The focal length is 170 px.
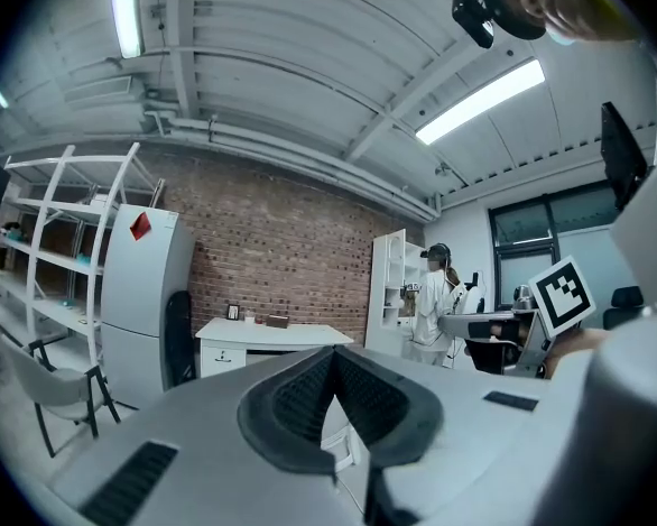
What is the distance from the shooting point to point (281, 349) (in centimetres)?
114.6

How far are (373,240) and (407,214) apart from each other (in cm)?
95.7

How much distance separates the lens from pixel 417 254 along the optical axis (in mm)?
2269

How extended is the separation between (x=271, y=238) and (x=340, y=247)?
31.98 inches

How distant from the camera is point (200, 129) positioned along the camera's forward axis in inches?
46.37

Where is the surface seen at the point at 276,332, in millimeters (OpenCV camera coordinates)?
(-437, 582, 1323)

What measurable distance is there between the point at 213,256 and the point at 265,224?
1.985 feet

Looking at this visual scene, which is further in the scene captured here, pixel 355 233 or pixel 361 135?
pixel 355 233

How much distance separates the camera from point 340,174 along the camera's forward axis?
1.832 metres

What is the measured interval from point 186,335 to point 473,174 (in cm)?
377.0

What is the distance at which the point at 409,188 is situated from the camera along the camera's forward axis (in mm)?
2438

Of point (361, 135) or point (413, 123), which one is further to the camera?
point (361, 135)

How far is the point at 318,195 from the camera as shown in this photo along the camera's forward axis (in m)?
1.994

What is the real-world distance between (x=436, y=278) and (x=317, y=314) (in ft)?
4.123

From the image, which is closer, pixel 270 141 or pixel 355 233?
pixel 270 141

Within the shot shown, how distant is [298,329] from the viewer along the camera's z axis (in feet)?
4.982

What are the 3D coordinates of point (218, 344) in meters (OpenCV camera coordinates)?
(-0.751, 0.555, 0.964)

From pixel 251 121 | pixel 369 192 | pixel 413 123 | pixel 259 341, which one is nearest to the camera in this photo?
pixel 259 341

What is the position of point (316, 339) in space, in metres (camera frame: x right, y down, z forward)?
(-0.095, 0.611, 1.281)

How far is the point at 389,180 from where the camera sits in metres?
2.315

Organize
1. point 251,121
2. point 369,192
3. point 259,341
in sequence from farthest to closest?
1. point 369,192
2. point 251,121
3. point 259,341

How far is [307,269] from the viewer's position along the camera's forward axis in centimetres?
184.8

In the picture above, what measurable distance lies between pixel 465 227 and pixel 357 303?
2041mm
